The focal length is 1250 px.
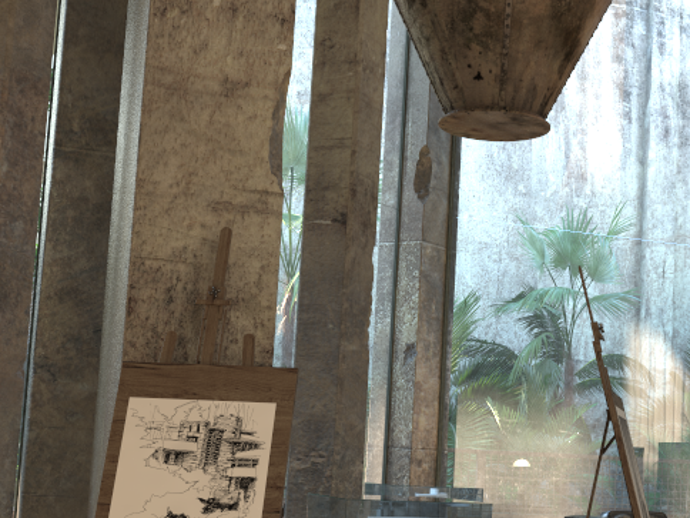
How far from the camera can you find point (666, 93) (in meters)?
55.3

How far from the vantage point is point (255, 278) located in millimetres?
5447

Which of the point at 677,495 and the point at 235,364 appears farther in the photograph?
the point at 677,495

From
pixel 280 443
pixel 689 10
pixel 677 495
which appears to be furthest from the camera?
pixel 689 10

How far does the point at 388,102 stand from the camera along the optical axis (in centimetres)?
4187

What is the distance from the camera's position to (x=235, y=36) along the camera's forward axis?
5.57 meters

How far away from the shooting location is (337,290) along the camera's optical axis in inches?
278

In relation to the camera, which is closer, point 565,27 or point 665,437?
point 565,27

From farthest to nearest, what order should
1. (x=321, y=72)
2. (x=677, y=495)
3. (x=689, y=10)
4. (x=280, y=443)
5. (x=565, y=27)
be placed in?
(x=689, y=10) → (x=677, y=495) → (x=565, y=27) → (x=321, y=72) → (x=280, y=443)

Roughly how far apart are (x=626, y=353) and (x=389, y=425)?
141ft

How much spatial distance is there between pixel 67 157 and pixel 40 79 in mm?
1959

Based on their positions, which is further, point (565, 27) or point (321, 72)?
point (565, 27)

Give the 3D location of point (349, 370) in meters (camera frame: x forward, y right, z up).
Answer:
(7.03, 0.03, -0.62)

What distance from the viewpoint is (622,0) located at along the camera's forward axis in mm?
55093

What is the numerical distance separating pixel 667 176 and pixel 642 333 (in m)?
6.96

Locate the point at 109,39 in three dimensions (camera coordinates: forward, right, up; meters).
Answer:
(9.02, -1.62, 1.52)

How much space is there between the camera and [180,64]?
5.49 meters

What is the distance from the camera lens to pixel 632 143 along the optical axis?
54416 mm

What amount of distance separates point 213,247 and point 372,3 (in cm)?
254

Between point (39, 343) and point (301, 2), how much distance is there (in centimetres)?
4034

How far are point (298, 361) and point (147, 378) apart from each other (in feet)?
7.22

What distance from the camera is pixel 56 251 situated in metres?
8.84

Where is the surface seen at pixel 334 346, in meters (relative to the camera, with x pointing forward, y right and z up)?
(7.00, -0.06, -0.49)
